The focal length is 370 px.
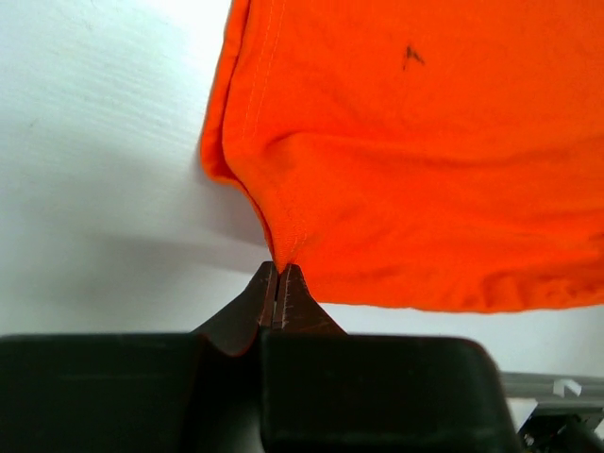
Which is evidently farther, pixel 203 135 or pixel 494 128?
pixel 494 128

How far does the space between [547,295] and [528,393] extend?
7.04 inches

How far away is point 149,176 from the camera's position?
18.4 cm

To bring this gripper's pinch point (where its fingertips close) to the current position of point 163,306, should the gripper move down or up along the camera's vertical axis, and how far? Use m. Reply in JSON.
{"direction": "down", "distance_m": 0.028}

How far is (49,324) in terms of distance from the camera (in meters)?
0.196

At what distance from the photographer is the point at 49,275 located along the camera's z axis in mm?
186

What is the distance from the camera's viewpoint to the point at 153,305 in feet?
0.701

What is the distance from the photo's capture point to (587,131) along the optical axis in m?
0.278

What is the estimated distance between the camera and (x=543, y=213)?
0.977 ft

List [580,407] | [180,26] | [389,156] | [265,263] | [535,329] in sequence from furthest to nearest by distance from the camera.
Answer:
1. [580,407]
2. [535,329]
3. [389,156]
4. [180,26]
5. [265,263]

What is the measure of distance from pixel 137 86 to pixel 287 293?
0.124 meters

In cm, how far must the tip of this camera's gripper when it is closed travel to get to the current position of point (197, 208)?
7.4

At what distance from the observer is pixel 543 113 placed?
0.258 metres

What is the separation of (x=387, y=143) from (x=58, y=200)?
0.583 feet

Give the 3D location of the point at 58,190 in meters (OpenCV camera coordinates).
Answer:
(-0.111, -0.019, 0.172)

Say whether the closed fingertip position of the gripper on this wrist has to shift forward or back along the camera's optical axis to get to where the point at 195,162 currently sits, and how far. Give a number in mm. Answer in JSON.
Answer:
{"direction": "forward", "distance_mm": 40}

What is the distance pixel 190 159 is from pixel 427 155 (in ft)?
0.476

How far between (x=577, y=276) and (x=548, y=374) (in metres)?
0.171

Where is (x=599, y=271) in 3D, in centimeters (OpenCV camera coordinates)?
(28.5, 3.9, 34.3)

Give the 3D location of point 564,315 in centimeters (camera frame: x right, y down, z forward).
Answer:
(29.1, 9.2, 39.4)

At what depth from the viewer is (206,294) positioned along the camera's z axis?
0.734 ft

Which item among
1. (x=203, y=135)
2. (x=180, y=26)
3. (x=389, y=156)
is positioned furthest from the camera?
(x=389, y=156)

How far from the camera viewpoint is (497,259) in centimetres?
30.2

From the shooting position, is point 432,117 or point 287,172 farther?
point 432,117

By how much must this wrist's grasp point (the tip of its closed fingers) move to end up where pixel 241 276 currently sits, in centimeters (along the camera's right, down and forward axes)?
(-2.7, 1.1, 7.7)

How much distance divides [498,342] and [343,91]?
31.0 cm

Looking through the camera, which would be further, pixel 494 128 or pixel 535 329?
pixel 535 329
